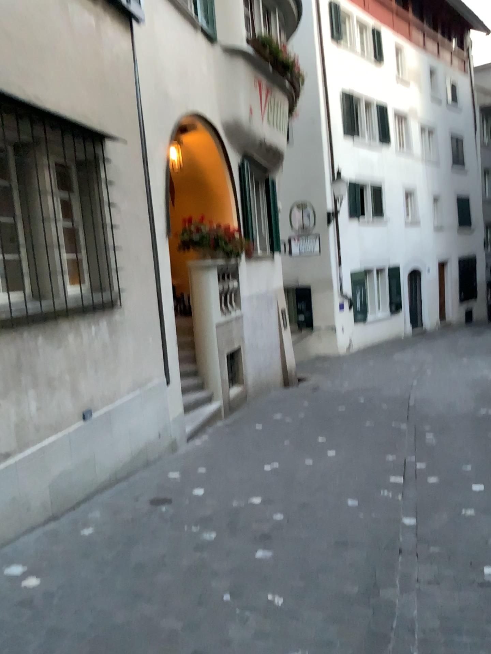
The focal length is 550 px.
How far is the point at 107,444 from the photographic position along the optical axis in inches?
183

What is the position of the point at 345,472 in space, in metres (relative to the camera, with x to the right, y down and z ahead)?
(0.90, 1.37, 4.88)

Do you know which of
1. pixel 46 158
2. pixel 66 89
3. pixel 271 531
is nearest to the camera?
pixel 271 531

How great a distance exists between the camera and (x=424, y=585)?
287cm

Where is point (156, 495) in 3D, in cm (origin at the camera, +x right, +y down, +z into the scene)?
(-72, 143, 443)

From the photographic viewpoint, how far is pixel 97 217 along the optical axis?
15.6 ft

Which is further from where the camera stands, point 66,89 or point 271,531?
point 66,89

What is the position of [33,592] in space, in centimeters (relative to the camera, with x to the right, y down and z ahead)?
(-110, 142, 283)

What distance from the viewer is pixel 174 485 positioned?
468 centimetres

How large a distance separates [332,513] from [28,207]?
3.06m

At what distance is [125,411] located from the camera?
4.99 metres

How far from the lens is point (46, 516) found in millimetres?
3814

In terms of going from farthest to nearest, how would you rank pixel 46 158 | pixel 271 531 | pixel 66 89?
1. pixel 66 89
2. pixel 46 158
3. pixel 271 531

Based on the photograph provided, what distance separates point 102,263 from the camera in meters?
4.80

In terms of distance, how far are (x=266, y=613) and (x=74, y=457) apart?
211cm

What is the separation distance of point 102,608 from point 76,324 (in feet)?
7.32

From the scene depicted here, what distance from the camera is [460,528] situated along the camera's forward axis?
11.8ft

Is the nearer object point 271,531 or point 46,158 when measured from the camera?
point 271,531

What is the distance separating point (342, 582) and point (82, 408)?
7.85ft

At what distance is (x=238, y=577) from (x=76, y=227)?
9.55 feet

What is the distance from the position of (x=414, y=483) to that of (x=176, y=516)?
199 centimetres

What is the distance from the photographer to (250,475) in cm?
490
